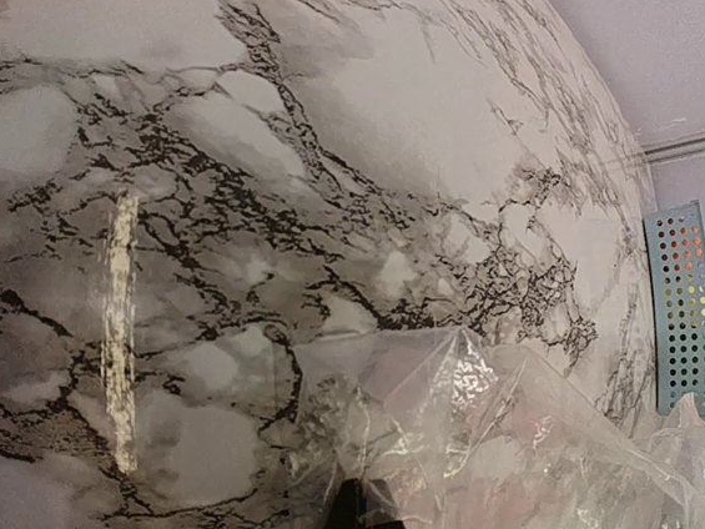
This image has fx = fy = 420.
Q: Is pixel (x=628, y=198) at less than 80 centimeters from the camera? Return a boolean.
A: true
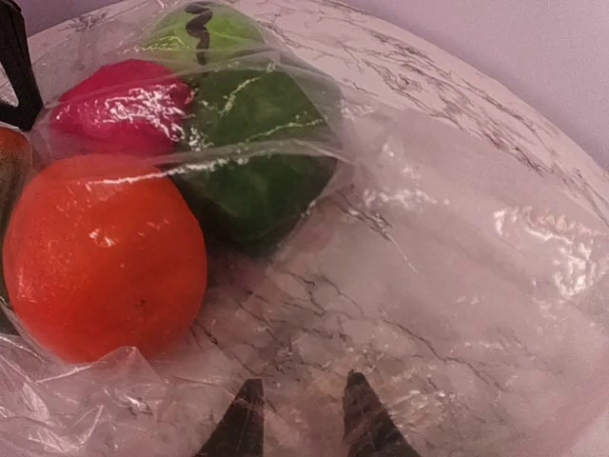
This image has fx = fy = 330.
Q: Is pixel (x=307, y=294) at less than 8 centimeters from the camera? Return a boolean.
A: false
